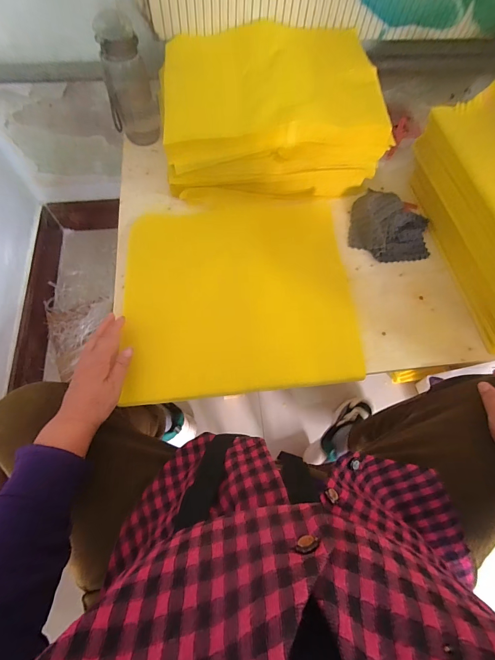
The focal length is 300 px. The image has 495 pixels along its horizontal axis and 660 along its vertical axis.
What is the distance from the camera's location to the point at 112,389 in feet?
1.24

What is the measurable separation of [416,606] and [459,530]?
0.857ft

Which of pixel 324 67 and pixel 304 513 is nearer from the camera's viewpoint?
pixel 304 513

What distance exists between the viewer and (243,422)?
0.82 m

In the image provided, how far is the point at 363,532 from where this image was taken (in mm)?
213

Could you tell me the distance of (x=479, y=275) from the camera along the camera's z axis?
0.46 meters

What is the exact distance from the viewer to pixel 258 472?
0.31m

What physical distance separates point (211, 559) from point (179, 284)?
1.199ft

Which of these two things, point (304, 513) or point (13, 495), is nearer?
point (304, 513)

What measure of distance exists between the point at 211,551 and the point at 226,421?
0.64m

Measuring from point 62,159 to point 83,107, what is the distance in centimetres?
16.8

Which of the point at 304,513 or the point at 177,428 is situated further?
the point at 177,428

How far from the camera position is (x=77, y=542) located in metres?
0.35

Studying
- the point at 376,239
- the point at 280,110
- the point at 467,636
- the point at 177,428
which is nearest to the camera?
the point at 467,636

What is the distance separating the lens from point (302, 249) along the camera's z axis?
0.51m

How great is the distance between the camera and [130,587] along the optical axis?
0.18 m

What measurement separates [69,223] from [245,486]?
1.07m

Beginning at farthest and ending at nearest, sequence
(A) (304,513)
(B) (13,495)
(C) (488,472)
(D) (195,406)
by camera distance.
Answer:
(D) (195,406) > (C) (488,472) > (B) (13,495) > (A) (304,513)

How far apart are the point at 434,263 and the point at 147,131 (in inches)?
24.45

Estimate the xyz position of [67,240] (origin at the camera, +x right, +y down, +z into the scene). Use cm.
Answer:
(-61.9, -30.9, 104.3)

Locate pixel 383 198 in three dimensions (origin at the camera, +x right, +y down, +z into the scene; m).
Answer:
(0.250, -0.242, 0.559)

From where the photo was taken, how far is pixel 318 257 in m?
0.50

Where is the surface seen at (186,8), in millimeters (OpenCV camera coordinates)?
(-107, -564, 532)
